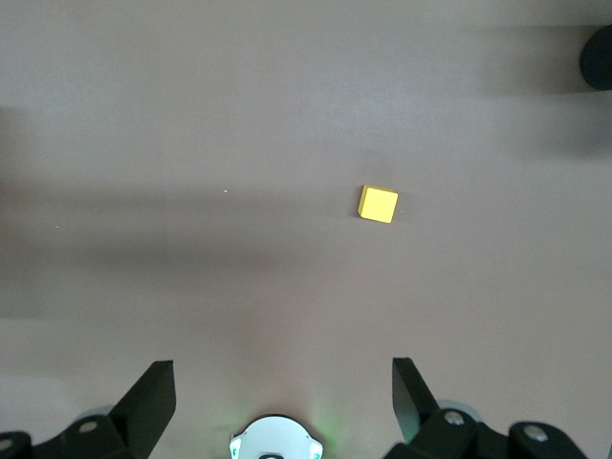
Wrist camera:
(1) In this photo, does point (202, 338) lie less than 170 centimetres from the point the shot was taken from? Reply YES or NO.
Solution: YES.
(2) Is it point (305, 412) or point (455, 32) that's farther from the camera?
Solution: Point (305, 412).
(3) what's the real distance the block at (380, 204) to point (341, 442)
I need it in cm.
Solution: Approximately 50.8 centimetres.
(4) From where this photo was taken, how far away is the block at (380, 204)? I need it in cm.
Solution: Approximately 59.0 centimetres.
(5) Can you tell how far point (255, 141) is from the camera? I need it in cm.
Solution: Approximately 62.1 centimetres.
